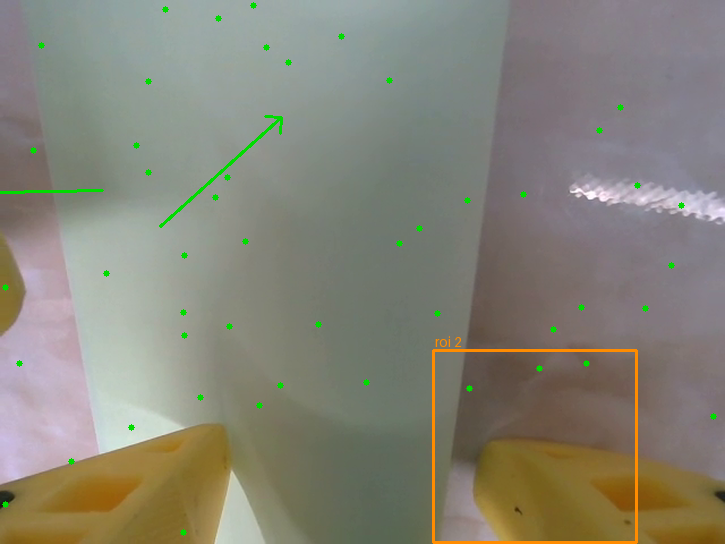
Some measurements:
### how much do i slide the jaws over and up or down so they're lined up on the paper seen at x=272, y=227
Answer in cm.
left: 1.5, up: 4.8

